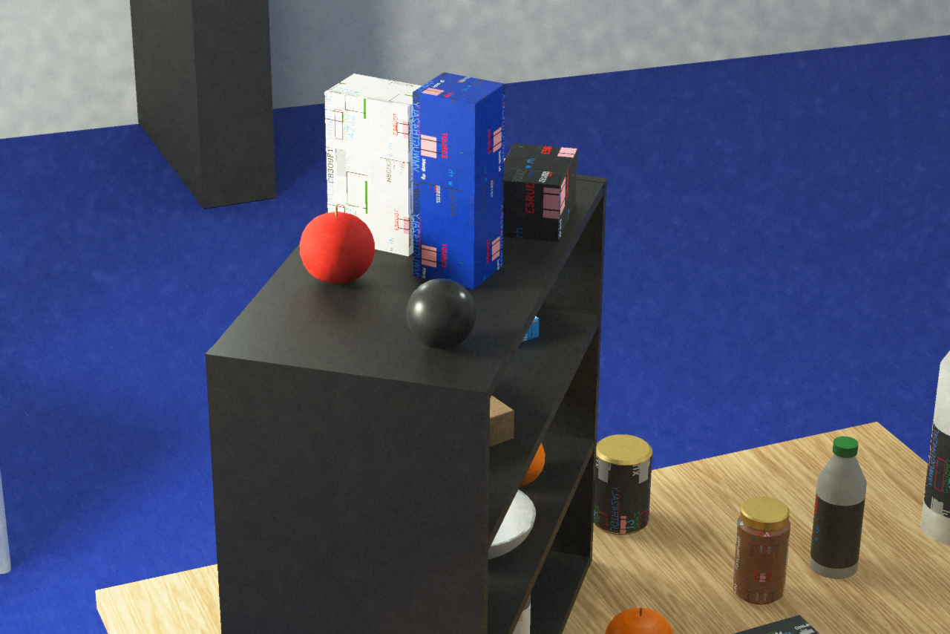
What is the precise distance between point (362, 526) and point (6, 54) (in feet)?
12.014

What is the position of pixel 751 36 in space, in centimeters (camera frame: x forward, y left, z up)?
(607.1, -81.2, 82.3)

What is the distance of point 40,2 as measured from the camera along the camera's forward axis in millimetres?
5347

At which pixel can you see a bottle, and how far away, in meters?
[839,513], 2.515 meters

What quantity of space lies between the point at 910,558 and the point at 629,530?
35.3 cm

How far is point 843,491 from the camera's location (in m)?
2.502

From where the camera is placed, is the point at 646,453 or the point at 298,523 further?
the point at 646,453

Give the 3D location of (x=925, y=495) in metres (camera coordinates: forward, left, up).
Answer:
(2.641, -0.575, -0.228)

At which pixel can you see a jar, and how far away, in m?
[761,550], 2.464 m

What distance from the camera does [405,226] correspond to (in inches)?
84.63

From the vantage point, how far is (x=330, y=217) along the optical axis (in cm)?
207.9

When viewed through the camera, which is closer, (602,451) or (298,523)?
(298,523)

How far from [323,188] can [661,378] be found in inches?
49.53

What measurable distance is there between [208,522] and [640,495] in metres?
1.364

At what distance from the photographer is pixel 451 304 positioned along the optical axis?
1939 millimetres

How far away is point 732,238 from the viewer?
16.174 feet

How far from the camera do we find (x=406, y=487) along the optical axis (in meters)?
1.967

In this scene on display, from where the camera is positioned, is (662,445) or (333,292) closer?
(333,292)

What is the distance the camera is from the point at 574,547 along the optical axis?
2.571 meters
